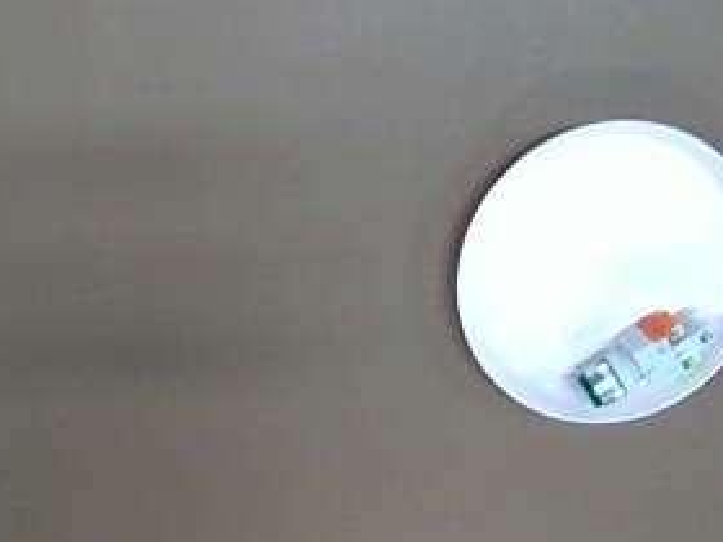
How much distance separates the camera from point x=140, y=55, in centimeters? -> 57.6 centimeters
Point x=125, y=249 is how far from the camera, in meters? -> 0.600 meters
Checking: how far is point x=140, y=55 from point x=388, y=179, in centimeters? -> 16.0 centimeters
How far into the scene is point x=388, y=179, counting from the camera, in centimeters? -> 60.4 centimeters
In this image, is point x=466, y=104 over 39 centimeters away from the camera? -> Yes
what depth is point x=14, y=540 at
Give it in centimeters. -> 63.7 centimeters
